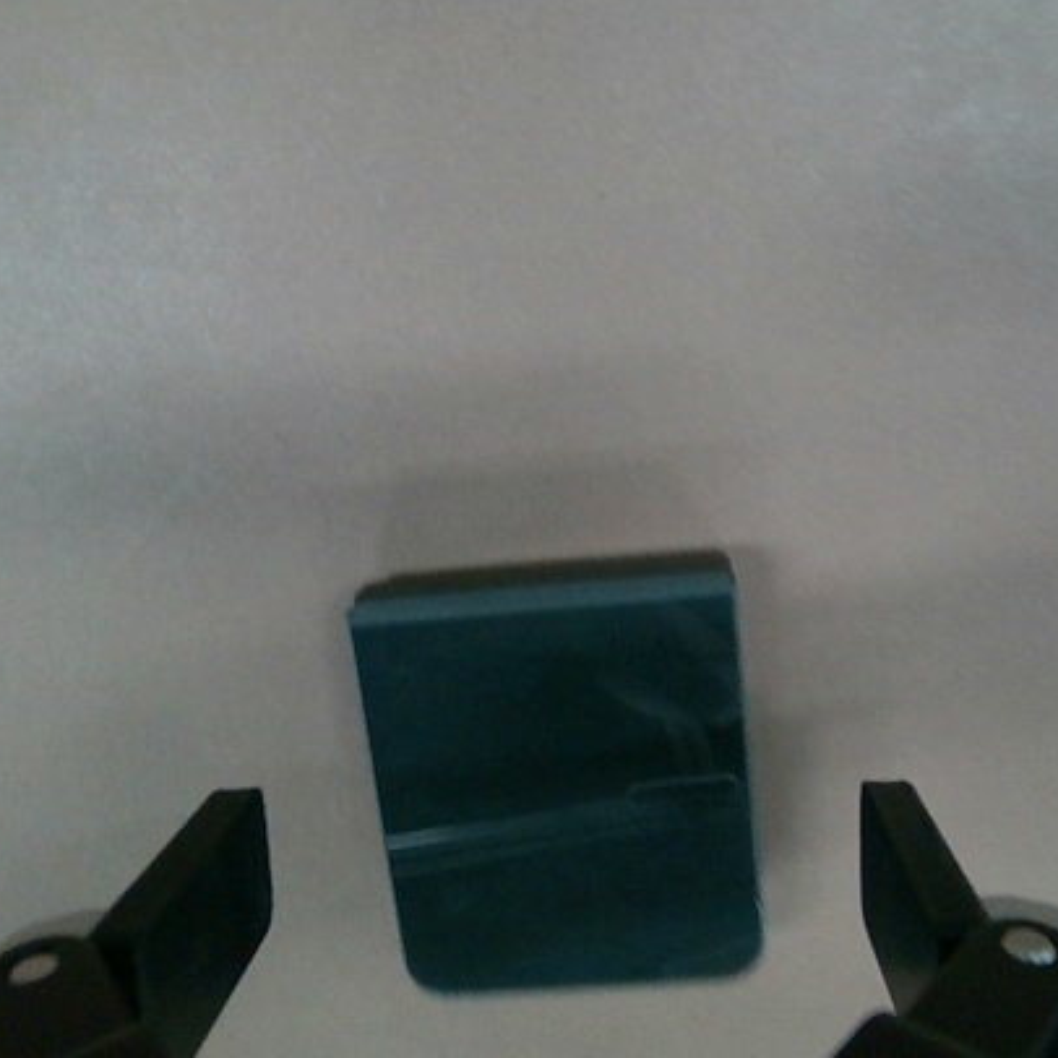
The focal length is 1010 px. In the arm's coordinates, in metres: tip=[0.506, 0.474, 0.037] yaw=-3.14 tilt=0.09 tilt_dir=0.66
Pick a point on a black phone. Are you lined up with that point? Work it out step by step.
Black phone: pixel (561, 757)
Going straight down, the gripper lands at: (577, 754)
Error right in the image: about -0.003 m
Error up in the image: about -0.001 m
Image right, in the arm's axes = (cos(yaw), sin(yaw)) = (cos(-3.14), sin(-3.14)) = (-1.000, -0.002)
Image up, in the arm's axes = (-sin(yaw), cos(yaw)) = (0.002, -1.000)
Move = error right * image right + error up * image up = -0.003 * (-1.000, -0.002) + (-0.001) * (0.002, -1.000) = (0.003, 0.001) m
Goal = tip + move = (0.506, 0.474) + (0.003, 0.001) = (0.509, 0.475) m
Length of the move = sqrt(0.003^2 + 0.001^2) = 0.003 m
Lined up (within 0.02 m)? 0.003 < 0.02, so yes
